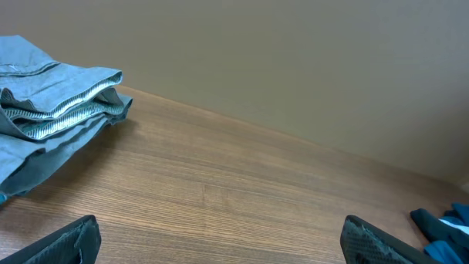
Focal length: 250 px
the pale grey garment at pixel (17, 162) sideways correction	7 inches to the left
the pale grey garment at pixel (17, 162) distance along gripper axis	4 inches
